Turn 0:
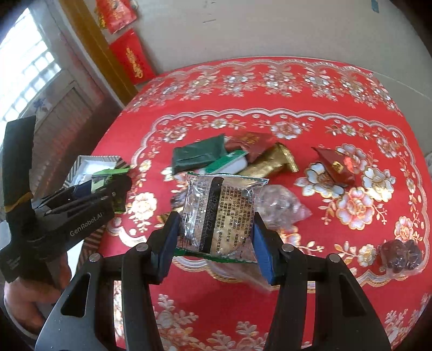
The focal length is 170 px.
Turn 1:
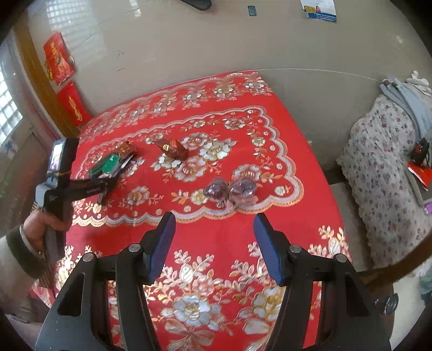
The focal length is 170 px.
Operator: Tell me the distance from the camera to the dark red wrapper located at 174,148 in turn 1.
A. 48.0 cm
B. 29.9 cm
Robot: B. 29.9 cm
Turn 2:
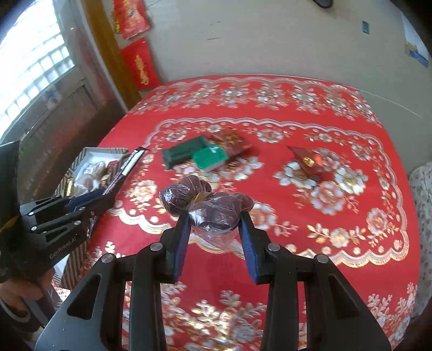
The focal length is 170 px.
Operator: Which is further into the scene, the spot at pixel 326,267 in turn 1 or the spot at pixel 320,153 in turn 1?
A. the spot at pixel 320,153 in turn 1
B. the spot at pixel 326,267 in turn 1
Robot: A. the spot at pixel 320,153 in turn 1
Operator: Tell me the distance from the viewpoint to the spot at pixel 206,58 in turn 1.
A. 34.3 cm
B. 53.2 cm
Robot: B. 53.2 cm
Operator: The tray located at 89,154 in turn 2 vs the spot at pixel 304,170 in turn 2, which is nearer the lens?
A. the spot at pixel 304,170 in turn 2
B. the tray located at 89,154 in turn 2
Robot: A. the spot at pixel 304,170 in turn 2
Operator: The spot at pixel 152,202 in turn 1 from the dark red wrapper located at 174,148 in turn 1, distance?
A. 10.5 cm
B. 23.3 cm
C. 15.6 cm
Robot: A. 10.5 cm
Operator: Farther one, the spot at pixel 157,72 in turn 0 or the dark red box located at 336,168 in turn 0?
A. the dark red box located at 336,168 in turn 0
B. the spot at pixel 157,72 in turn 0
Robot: B. the spot at pixel 157,72 in turn 0
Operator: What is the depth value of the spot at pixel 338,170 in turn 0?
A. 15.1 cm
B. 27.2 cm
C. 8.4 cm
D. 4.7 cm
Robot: A. 15.1 cm
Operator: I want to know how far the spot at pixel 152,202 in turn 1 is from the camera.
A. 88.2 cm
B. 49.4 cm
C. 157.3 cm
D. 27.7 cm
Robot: D. 27.7 cm
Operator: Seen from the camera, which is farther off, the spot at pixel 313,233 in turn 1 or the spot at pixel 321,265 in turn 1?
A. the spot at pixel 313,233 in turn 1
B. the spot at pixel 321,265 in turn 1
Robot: A. the spot at pixel 313,233 in turn 1
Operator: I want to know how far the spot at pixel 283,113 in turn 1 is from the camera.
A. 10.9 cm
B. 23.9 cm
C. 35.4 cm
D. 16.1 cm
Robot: C. 35.4 cm
